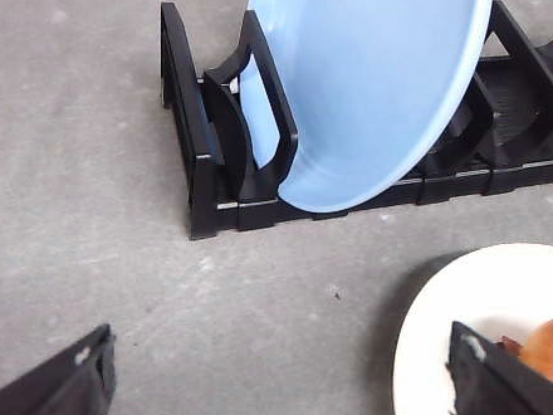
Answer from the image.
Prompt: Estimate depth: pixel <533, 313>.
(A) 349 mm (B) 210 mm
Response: (A) 349 mm

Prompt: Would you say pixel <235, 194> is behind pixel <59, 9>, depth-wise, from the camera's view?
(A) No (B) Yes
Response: (A) No

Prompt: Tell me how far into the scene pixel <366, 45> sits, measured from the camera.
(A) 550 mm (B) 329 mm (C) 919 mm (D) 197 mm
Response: (B) 329 mm

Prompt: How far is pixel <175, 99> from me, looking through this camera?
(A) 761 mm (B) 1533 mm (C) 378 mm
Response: (C) 378 mm

